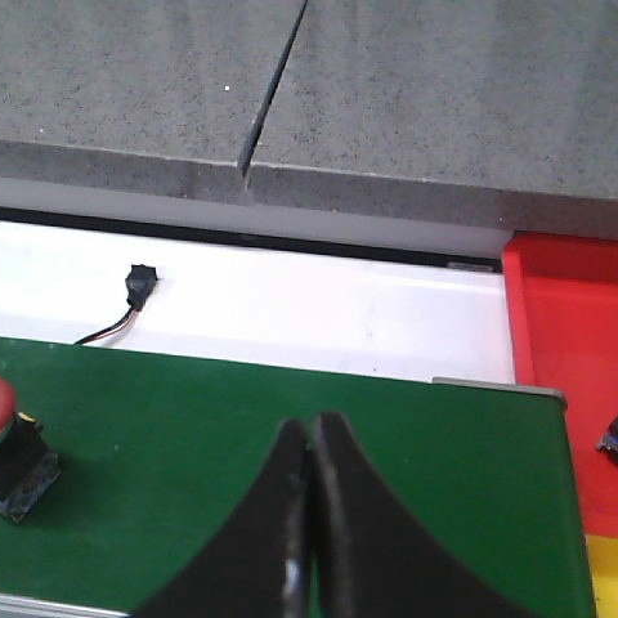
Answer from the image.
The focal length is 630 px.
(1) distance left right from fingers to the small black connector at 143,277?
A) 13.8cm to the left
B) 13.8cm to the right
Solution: A)
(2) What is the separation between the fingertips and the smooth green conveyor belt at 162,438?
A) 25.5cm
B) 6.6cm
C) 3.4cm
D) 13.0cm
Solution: A)
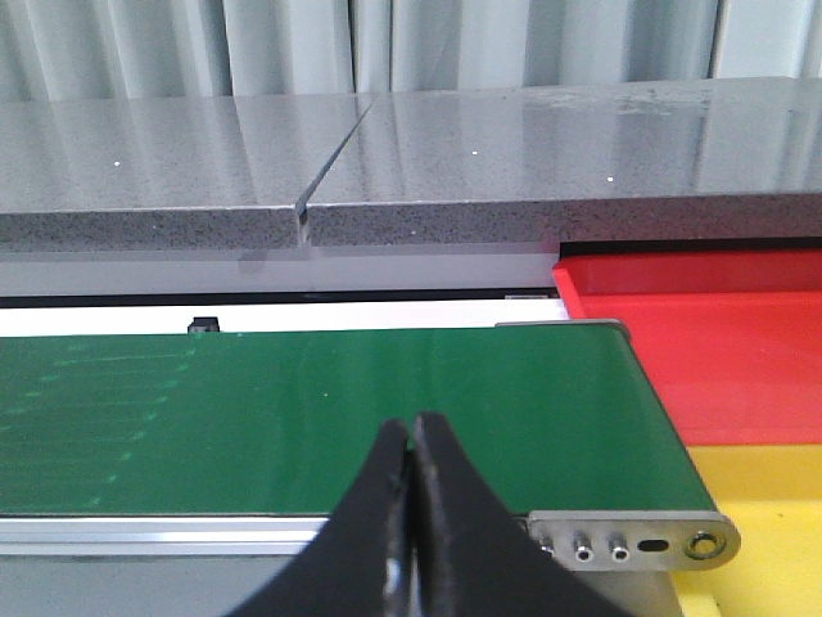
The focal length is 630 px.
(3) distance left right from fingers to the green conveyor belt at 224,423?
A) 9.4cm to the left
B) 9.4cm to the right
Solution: A)
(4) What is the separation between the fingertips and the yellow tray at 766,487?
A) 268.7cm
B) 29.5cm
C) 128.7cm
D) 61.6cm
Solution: B)
